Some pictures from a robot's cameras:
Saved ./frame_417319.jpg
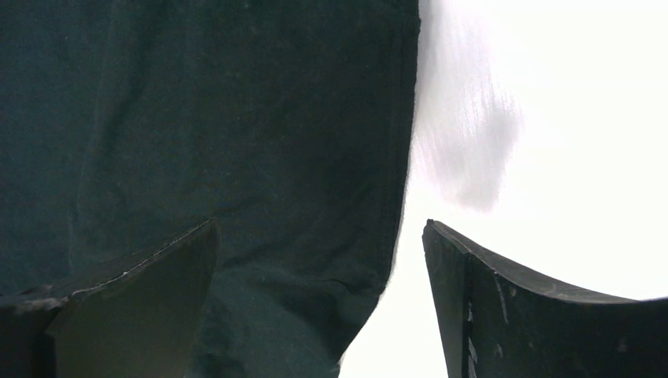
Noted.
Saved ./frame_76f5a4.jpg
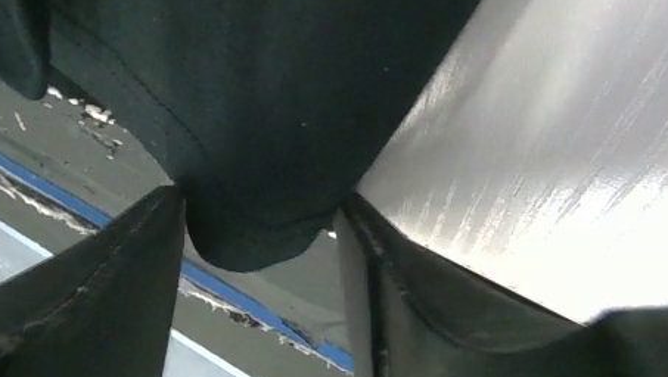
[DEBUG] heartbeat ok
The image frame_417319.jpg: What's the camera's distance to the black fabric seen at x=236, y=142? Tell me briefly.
Estimated at 18.6cm.

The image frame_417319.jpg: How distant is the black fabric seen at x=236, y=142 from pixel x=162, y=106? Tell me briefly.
~5.1cm

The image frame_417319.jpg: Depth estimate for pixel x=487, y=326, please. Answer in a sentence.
It's roughly 8.6cm from the lens.

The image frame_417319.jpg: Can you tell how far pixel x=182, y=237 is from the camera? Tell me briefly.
Estimated at 11.6cm.

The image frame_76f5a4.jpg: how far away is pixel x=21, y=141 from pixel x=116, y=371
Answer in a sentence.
They're about 15.7cm apart.

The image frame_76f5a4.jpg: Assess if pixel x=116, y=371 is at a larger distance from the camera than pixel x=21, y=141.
Nope.

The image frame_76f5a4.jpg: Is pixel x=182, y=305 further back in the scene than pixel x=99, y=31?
Yep.

